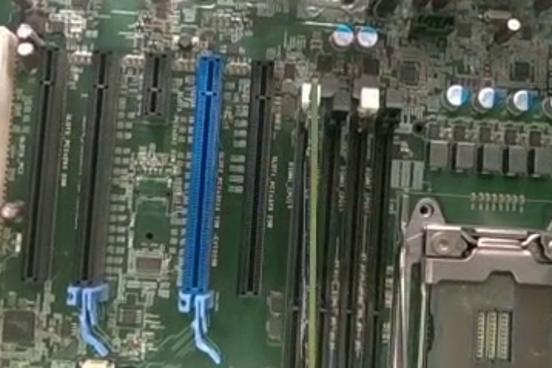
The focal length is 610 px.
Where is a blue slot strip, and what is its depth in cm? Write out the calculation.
Pixel: (201, 184)
Edge pixels: (199, 350), (202, 54)
Apparent span = sqrt((202 - 199)^2 + (350 - 54)^2) = 296 px
Actual span: about 11.0 cm
Depth = focal length * actual span / apparent span = 610 * 11.0 / 296 = 22.7 cm
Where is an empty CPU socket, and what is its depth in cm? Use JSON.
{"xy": [498, 331], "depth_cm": 23.4}
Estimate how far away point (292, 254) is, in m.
0.235
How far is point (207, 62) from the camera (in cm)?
23.1
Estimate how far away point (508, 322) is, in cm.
23.4
